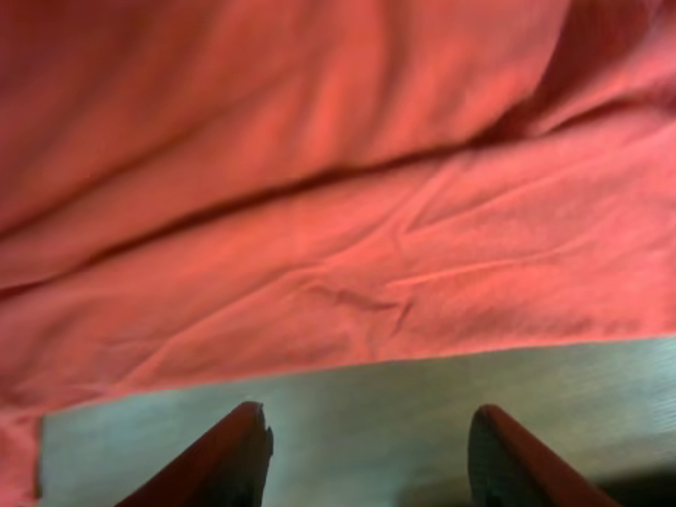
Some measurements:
How far into the scene is pixel (418, 163), counting from the camera?
about 20.7 centimetres

How far into the scene is pixel (315, 257), counting from the camera?
about 23.7 centimetres

How far into the scene is pixel (275, 307), counting from the camera?
about 25.4 centimetres

